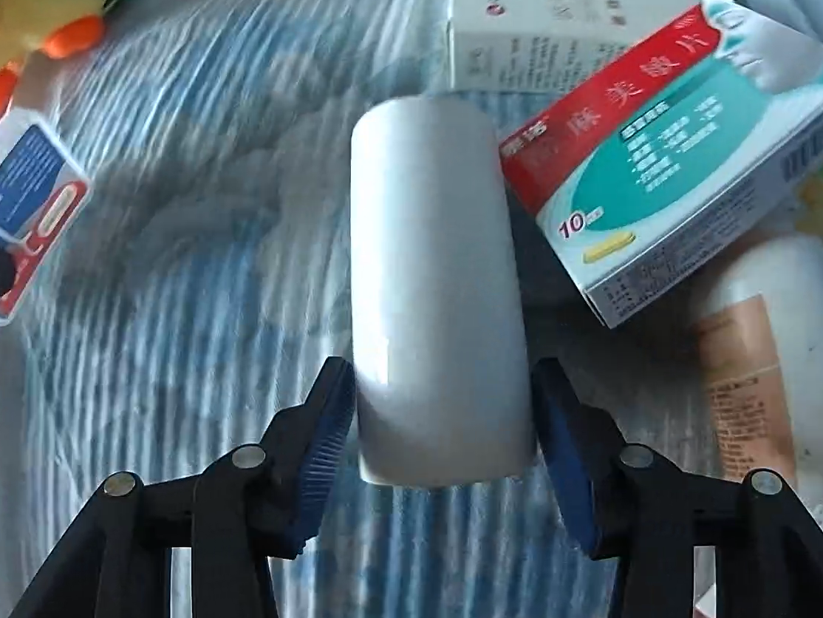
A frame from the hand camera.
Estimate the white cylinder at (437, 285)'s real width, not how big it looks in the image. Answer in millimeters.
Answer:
41 millimeters.
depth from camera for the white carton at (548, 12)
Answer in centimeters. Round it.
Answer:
15 centimeters.
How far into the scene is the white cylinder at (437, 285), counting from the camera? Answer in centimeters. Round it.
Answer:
10 centimeters.
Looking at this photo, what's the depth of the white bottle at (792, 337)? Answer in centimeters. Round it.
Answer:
9 centimeters.
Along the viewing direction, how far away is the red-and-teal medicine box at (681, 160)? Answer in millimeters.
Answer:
100 millimeters.
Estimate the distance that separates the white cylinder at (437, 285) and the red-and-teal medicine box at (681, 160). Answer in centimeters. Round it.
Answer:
7 centimeters.
